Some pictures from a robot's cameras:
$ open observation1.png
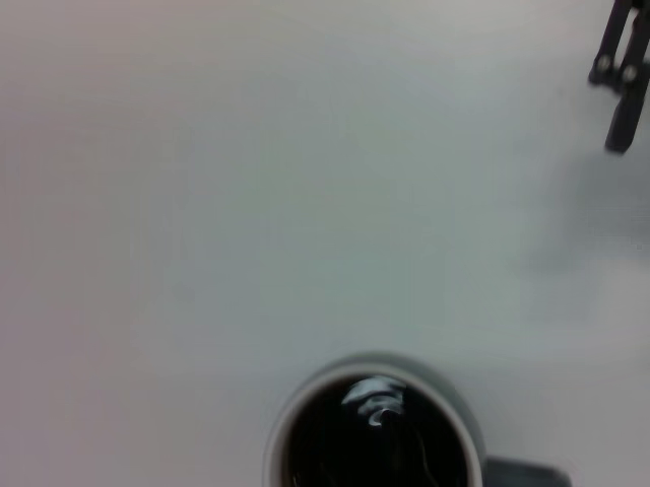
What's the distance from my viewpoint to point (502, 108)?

0.332 metres

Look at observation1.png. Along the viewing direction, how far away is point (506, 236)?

0.319 metres

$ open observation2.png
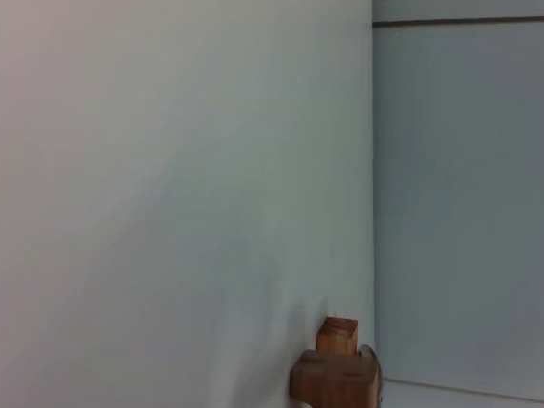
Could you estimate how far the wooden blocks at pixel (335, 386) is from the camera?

0.199 metres

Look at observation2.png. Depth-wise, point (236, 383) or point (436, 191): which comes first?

point (236, 383)

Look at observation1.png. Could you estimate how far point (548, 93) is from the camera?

0.330 metres

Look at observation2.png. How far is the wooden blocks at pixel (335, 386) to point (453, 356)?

0.439 metres

